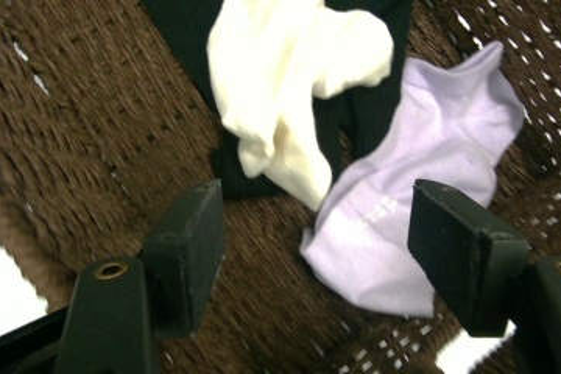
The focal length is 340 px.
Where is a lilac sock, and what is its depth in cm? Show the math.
Position in the image: (457, 120)
Edges: (352, 303), (483, 49)
Size in the image = √((483 − 352)² + (303 − 49)²) = 286 px
True size ≈ 17.4 cm
Distance from the camera = focal length × true size / size in the image = 340 × 17.4 / 286 = 20.7 cm
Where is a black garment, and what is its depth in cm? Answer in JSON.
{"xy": [356, 112], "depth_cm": 20.8}
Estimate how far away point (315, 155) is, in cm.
16.0
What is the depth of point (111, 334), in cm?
5.1
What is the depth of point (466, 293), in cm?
7.2
